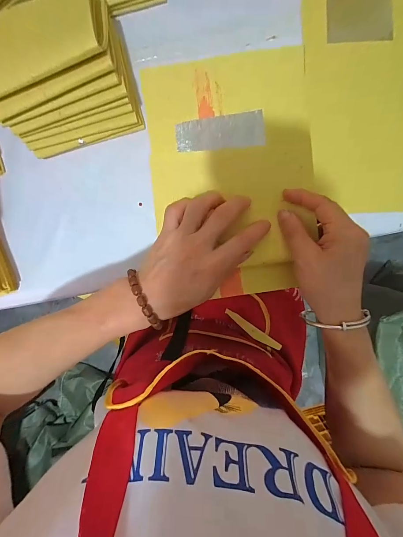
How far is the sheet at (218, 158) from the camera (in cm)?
25.8
